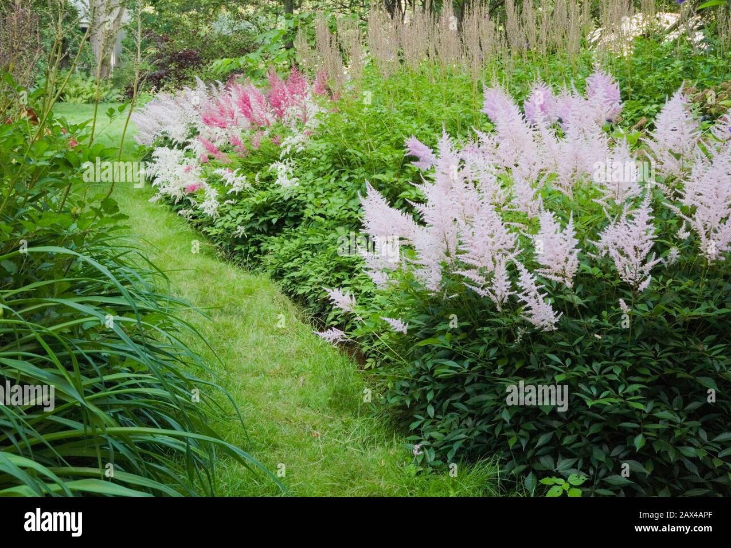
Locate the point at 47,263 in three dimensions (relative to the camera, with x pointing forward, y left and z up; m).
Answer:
(2.96, 1.38, 0.04)

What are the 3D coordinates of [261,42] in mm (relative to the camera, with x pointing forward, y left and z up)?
(12265, 1870, 4170)

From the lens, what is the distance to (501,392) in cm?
308

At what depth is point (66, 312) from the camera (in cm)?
280

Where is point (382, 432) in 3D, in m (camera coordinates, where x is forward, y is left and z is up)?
(3.50, -0.09, -0.81)

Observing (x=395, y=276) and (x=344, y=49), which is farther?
(x=344, y=49)

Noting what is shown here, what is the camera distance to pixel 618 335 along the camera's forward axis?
9.69ft

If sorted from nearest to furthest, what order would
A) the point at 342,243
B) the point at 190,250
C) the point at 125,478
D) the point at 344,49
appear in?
the point at 125,478
the point at 342,243
the point at 190,250
the point at 344,49

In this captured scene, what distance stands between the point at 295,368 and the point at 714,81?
4.79 meters

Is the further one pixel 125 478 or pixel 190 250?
pixel 190 250

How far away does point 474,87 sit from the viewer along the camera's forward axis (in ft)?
19.4

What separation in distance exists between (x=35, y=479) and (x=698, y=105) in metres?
4.10

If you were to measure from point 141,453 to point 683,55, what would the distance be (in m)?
7.05

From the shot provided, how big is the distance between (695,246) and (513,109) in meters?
1.15

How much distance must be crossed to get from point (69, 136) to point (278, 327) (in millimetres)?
2010

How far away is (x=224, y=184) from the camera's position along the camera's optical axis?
23.7 ft

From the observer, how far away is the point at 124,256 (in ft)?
16.3

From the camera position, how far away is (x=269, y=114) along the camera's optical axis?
7.84m

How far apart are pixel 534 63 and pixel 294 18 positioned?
16.1ft

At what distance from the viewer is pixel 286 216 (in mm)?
6409

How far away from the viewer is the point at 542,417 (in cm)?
300

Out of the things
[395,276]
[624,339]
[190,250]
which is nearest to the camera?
[624,339]

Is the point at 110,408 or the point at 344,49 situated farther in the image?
the point at 344,49
